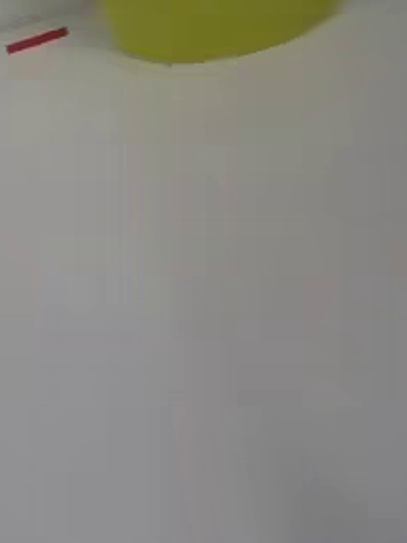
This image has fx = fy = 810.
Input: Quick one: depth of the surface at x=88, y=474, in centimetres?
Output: 26.6 cm
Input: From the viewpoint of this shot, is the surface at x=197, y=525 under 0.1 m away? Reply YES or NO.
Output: NO
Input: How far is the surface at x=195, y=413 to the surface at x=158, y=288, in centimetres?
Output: 7.2 cm
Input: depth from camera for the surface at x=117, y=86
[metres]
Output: 0.496 m
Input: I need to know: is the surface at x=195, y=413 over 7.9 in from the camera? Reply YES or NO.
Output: YES
